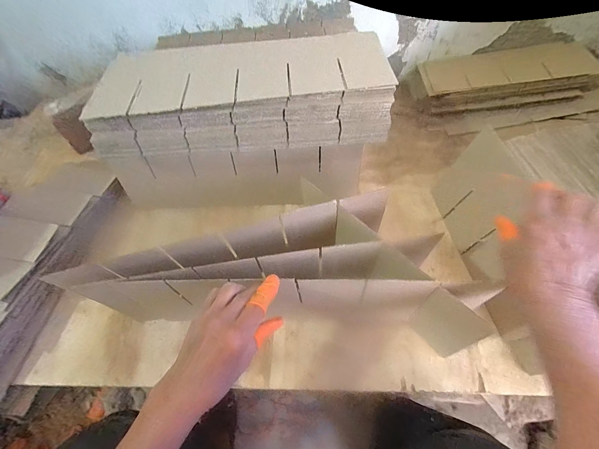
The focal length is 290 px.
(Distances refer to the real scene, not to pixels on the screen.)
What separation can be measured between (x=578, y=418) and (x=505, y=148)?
357 millimetres

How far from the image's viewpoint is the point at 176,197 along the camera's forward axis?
638mm

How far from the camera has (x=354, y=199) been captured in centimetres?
42.0

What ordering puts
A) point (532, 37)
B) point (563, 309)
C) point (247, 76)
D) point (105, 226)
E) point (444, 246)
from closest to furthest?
1. point (563, 309)
2. point (247, 76)
3. point (444, 246)
4. point (105, 226)
5. point (532, 37)

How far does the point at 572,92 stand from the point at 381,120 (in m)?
0.578

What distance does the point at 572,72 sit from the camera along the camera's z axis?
2.125 feet

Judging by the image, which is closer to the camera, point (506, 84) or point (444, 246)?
point (444, 246)

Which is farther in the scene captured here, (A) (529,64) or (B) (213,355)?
(A) (529,64)

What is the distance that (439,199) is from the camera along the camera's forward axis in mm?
605

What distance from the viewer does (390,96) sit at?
0.437 meters

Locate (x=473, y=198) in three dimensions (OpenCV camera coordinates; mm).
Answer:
(311, -46, 516)

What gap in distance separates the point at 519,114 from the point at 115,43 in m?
1.031

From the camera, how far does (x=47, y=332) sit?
1.723ft

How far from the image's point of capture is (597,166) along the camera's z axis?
1.342 feet

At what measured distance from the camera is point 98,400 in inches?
21.21

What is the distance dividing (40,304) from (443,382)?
0.698 m

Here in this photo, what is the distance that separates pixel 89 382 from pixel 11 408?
12.6 centimetres

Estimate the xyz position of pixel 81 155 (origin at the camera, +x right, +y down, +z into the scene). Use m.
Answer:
(-0.579, -0.183, 0.766)

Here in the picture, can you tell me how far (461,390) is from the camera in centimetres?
43.4

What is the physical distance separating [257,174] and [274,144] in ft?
0.375

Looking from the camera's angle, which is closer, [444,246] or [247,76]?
[247,76]

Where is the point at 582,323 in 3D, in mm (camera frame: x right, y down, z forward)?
(251, 88, 256)

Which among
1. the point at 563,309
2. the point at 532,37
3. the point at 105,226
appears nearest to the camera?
the point at 563,309
